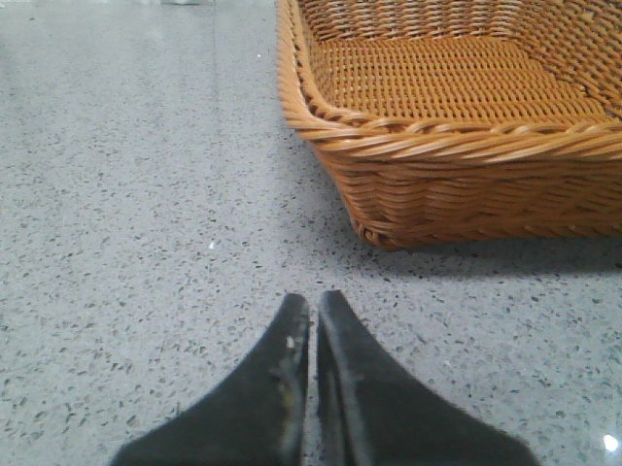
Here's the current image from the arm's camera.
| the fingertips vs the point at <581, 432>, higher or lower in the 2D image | Higher. |
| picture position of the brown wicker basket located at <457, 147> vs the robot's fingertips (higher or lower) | Higher. |
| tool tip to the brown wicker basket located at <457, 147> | 7.7 cm. |
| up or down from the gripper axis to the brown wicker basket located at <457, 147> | Up. |
